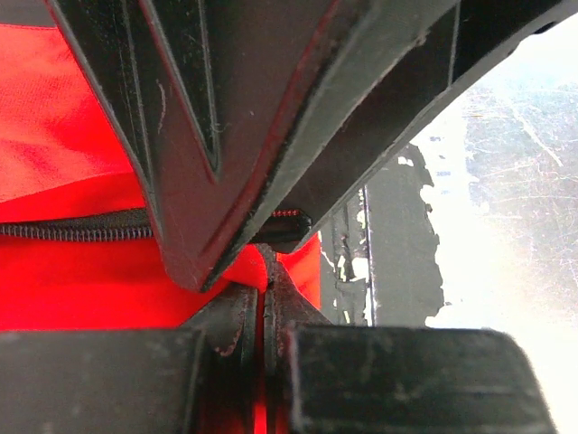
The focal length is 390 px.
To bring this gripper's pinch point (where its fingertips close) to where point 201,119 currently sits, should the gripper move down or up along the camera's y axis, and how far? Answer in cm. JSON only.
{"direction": "up", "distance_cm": 3.5}

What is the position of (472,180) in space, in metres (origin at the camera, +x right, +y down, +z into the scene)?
(0.112, -0.022, 0.245)

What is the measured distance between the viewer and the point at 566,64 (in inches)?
10.59

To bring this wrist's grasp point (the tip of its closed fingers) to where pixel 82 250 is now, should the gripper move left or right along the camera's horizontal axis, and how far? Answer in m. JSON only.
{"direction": "left", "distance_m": 0.091}

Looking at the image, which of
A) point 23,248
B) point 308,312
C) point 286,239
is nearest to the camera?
point 308,312

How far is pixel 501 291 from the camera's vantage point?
0.786 feet

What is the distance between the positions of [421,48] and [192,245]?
61 mm

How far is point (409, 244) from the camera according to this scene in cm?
23.1

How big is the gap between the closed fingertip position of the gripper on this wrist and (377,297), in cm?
10.0

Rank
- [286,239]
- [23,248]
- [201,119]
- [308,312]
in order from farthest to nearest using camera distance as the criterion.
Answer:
[23,248]
[286,239]
[308,312]
[201,119]

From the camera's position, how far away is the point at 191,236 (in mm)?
82

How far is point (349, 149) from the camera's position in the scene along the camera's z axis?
0.094 metres

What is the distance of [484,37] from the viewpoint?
0.073 meters

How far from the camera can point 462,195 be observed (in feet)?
0.795

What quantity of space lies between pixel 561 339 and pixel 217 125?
268 millimetres

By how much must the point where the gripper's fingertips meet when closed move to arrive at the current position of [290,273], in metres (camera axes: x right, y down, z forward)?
(0.012, 0.010, 0.053)

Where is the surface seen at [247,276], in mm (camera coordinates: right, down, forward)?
(-12, 18, 115)

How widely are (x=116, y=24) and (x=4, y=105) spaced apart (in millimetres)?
157

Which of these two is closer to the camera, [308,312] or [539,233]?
[308,312]

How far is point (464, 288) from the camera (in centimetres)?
23.5

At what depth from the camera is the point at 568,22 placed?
0.897 feet

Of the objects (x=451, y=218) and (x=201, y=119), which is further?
(x=451, y=218)

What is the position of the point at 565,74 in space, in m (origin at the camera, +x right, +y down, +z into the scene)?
(0.183, -0.094, 0.268)

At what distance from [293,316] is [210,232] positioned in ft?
0.091

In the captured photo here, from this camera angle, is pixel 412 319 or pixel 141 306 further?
pixel 412 319

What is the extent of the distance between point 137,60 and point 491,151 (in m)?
0.236

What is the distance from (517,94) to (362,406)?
28.4 cm
